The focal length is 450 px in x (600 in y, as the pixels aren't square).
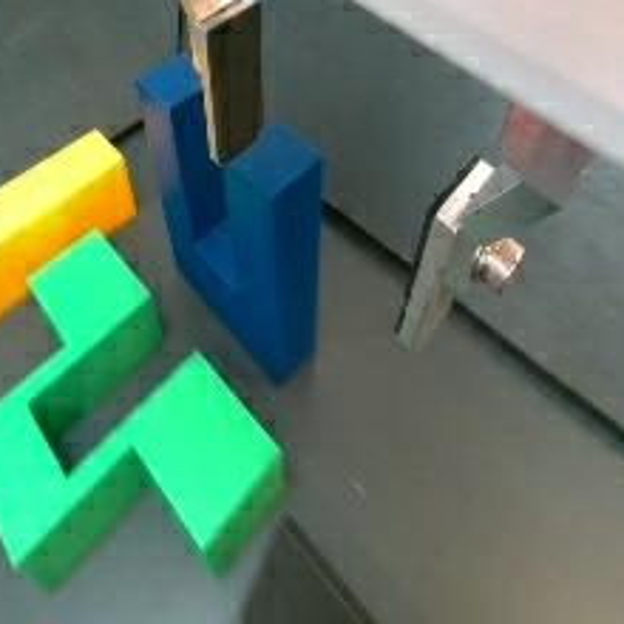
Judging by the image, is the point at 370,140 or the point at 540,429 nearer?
the point at 540,429

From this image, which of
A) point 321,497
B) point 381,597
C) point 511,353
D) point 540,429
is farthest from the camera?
point 511,353

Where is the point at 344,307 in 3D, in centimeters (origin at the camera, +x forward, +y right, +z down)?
(27.5, 2.0, -0.2)

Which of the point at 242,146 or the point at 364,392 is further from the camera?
the point at 364,392

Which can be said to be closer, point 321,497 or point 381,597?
point 381,597

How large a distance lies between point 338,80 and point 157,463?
225mm

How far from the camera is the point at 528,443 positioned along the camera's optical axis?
23.2 cm

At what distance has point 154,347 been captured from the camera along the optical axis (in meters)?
0.256

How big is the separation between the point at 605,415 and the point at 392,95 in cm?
18.4

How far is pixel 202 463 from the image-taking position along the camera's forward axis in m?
0.191

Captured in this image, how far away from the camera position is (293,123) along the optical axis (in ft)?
1.085

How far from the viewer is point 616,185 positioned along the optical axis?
9.18 inches

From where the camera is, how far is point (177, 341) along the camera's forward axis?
25.9 centimetres

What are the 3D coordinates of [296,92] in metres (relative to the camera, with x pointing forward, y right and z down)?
(0.328, -0.012, -0.122)

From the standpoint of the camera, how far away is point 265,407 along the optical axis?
24.0 cm

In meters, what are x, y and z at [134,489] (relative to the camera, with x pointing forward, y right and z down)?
(0.208, -0.085, 0.064)

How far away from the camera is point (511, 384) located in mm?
250

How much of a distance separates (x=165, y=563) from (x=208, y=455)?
0.044 meters

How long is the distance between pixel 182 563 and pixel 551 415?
196 mm

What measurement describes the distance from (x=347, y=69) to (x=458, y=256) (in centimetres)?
22.7

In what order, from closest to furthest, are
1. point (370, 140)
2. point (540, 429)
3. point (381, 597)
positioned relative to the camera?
point (381, 597) → point (540, 429) → point (370, 140)

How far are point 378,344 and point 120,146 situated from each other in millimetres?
246

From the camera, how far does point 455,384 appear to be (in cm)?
24.9
